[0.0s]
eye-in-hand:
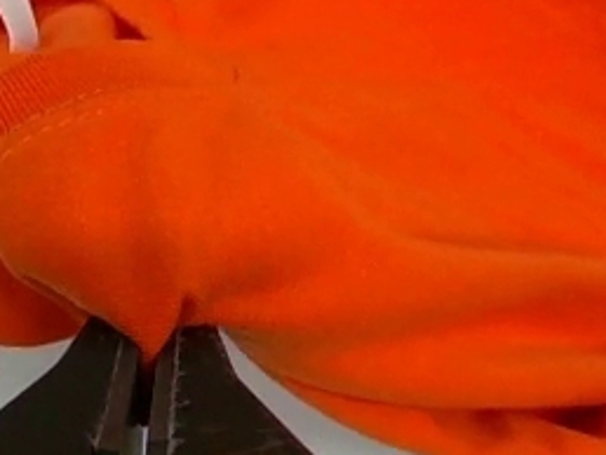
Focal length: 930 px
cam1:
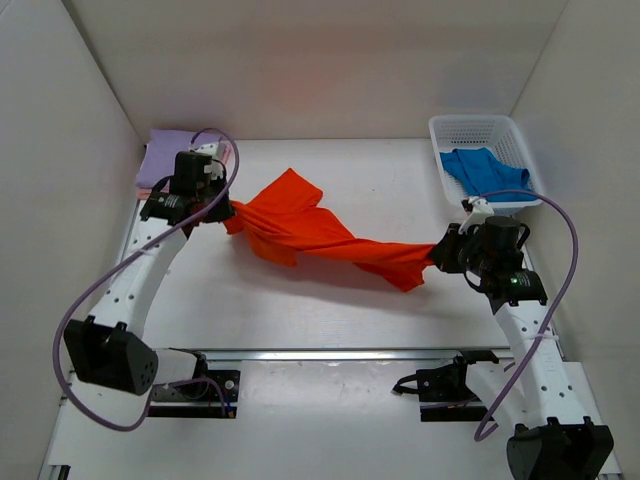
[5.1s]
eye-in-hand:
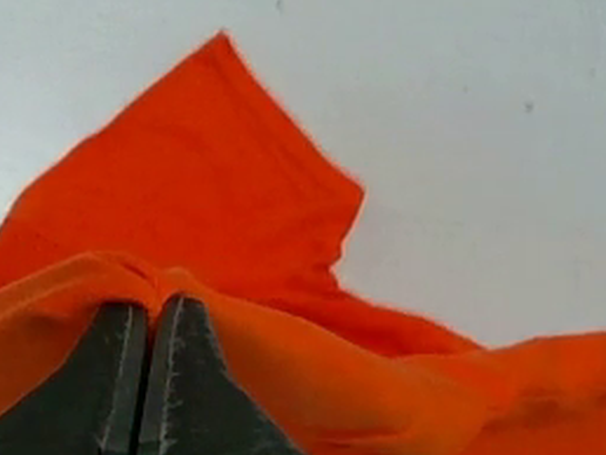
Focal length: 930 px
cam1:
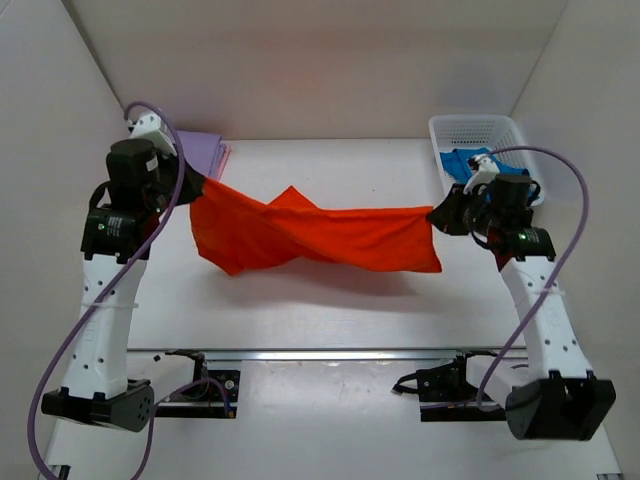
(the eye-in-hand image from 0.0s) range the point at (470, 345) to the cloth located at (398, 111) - 9.1 centimeters.
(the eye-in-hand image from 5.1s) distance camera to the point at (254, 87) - 61.5 centimeters.
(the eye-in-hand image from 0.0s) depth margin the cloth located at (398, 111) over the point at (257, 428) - 26.2 centimeters.
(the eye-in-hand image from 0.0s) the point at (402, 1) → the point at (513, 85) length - 5.7 centimeters.
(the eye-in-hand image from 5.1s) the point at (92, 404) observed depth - 9.5 centimeters.
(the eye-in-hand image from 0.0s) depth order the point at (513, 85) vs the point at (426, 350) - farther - The point at (513, 85).
